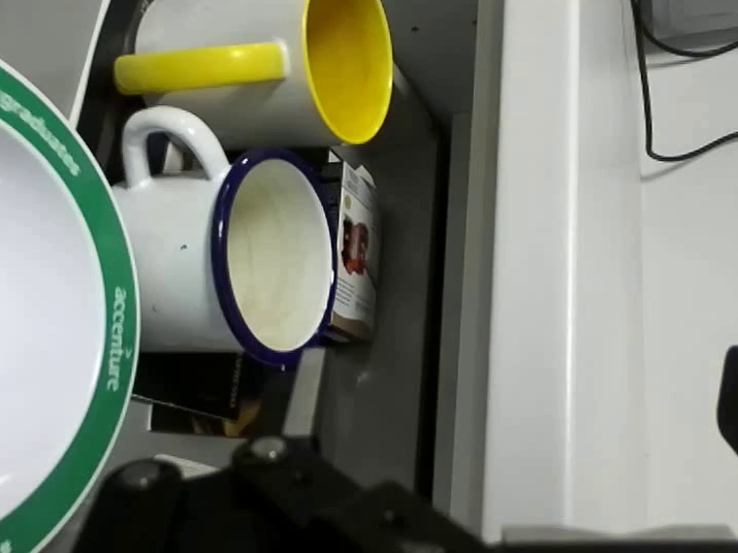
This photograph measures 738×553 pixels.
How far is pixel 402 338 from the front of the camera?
0.507m

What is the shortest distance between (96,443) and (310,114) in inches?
6.19

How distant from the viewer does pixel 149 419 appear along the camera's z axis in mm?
339

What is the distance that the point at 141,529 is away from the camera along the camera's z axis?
3.77 inches

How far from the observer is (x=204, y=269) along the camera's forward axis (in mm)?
263

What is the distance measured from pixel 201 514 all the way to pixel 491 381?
0.206 meters

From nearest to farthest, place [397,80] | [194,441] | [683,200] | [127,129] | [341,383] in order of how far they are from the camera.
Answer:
1. [127,129]
2. [194,441]
3. [397,80]
4. [341,383]
5. [683,200]

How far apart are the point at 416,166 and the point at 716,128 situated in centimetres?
52.1

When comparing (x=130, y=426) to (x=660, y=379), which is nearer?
(x=130, y=426)

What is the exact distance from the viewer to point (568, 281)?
300mm

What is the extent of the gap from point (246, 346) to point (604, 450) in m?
0.198

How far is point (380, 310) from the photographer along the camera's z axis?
0.517 meters

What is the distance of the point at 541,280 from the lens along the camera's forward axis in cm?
30.4

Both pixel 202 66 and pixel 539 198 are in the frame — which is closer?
pixel 202 66

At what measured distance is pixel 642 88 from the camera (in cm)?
72.3

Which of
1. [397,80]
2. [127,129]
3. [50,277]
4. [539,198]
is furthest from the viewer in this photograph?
[397,80]

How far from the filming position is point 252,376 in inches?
16.23

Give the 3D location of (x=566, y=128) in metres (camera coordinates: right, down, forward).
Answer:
(0.090, -0.068, 0.321)

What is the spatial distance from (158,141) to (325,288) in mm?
109

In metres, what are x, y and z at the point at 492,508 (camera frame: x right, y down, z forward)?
(0.050, 0.094, 0.284)

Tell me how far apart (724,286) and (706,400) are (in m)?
0.135

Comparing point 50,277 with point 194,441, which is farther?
point 194,441

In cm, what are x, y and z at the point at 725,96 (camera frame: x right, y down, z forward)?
(44.4, -22.5, 87.4)
